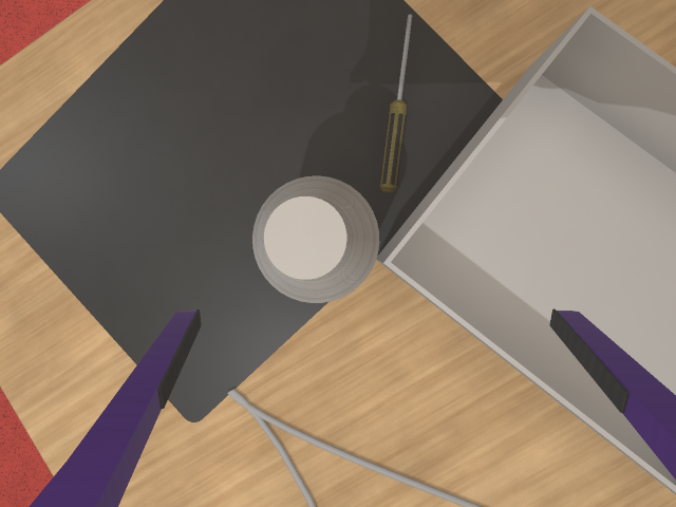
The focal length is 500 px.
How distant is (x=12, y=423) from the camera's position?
1272mm

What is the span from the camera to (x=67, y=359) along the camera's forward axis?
36.5 cm

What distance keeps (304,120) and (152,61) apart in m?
0.121

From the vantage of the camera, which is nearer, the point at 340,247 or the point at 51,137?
the point at 340,247

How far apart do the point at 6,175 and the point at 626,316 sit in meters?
0.455

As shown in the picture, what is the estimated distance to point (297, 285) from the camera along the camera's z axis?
0.217 m

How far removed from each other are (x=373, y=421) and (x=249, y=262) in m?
0.144

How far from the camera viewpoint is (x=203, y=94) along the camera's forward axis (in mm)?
359

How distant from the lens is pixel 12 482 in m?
1.275

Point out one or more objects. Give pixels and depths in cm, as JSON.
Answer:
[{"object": "bottle", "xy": [316, 239], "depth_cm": 18.0}, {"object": "screwdriver", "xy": [395, 129], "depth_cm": 34.5}, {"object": "bin", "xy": [598, 231], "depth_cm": 35.2}]

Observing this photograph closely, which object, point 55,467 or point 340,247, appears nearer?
point 340,247

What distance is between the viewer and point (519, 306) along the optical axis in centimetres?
35.4

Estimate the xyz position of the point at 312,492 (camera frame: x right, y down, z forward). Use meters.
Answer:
(-0.019, 0.173, 0.362)

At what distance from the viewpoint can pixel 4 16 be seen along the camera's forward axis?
1255 mm

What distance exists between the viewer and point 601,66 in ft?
0.991

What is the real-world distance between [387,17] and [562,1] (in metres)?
0.117

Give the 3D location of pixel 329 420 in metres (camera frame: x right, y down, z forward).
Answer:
(-0.007, 0.120, 0.361)
